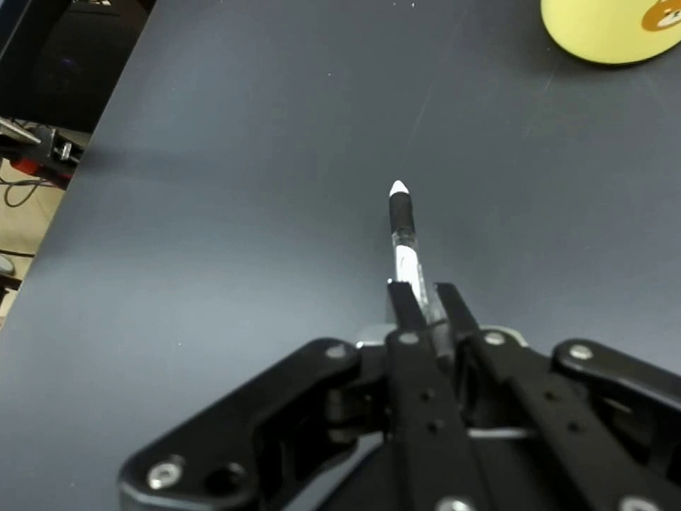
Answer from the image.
1. In this photo, does point (37, 328) lie less than 30 inches from the point the shot was taken from?
Yes
2. Estimate how far from the lens the jointed linkages at (250, 408) is. I need it in inches.
Depth: 3.9 inches.
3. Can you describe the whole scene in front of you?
My black gripper reaches over a dark grey tabletop, with a pen lined up at its fingers. A yellow object with a cartoon face on it sits at the top right. Past the table's left edge I can see some cables and a bit of light-coloured floor.
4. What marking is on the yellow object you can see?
A brown cartoon animal face.
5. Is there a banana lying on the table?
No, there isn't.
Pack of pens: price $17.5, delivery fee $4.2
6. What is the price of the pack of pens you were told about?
The pack of pens is priced at $17.5.
